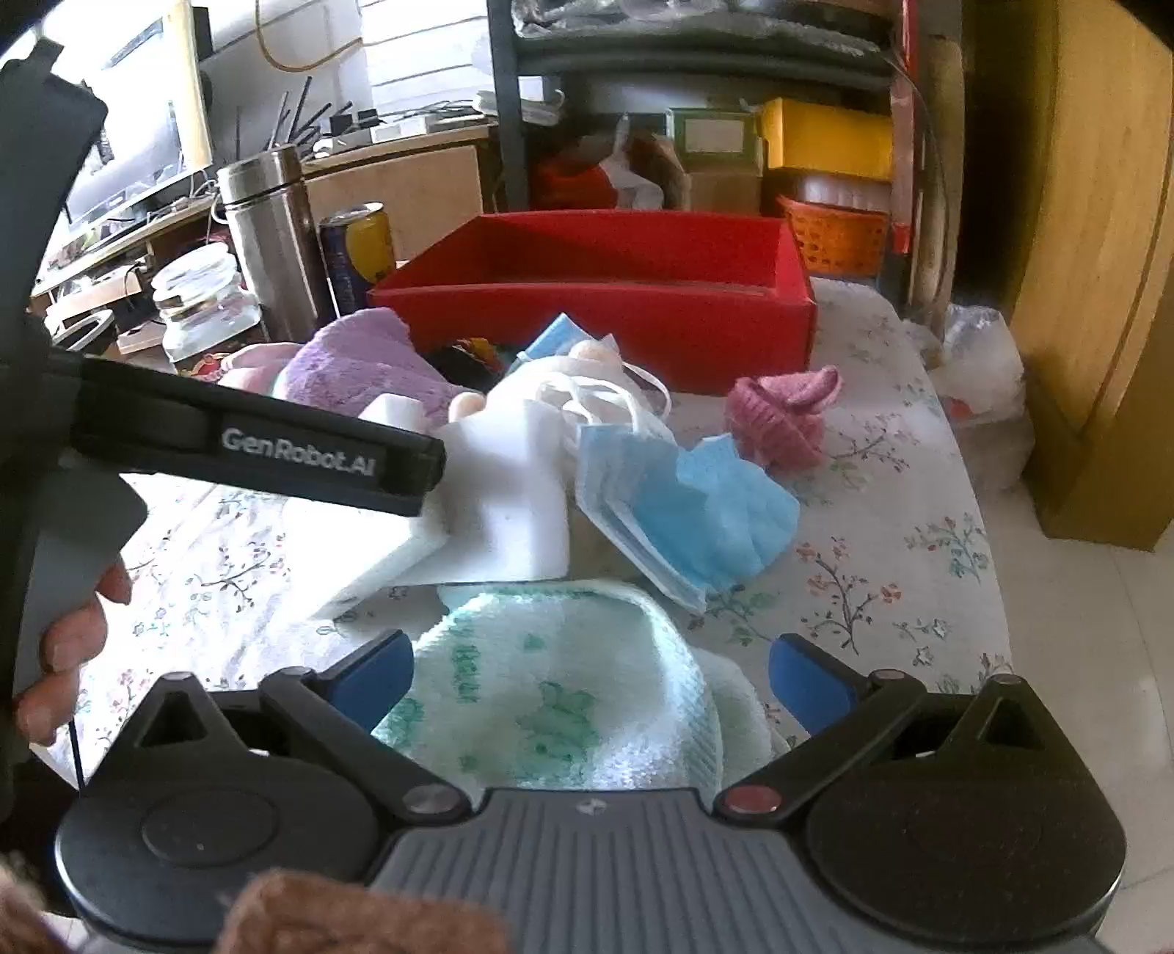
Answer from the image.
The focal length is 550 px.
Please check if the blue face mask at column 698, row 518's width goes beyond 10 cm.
no
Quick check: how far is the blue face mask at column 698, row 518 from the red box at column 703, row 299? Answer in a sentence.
It's about 15.3 cm.
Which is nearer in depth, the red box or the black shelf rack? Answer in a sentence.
The red box is closest.
